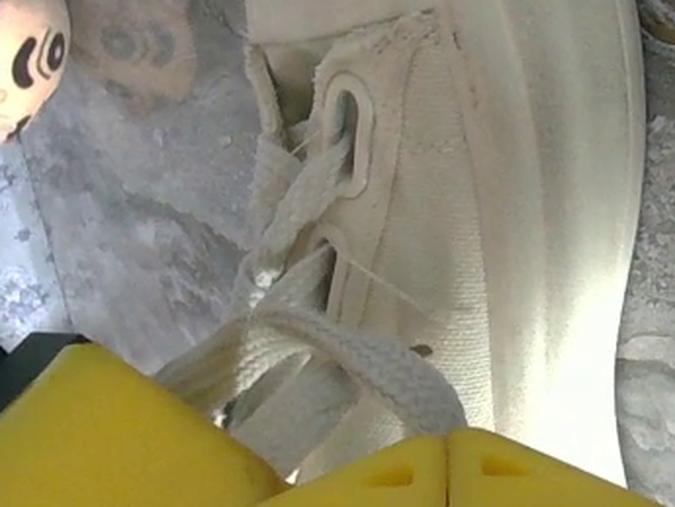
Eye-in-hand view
Question: Give me the difference in range between the point at (x=116, y=230) and the point at (x=366, y=290), the first being farther.
Answer: around 36.5 centimetres

Question: For this image, is the point at (x=560, y=36) less than 6.4 centimetres away from the camera?
Answer: no

Question: Depth-wise, the point at (x=276, y=374) or the point at (x=30, y=116): which comes first?
Answer: the point at (x=276, y=374)

Question: how far is the point at (x=560, y=36) from the point at (x=184, y=300) in real life
Answer: around 33.6 centimetres

Question: Find the depth of the point at (x=173, y=265).
Answer: around 43.5 centimetres

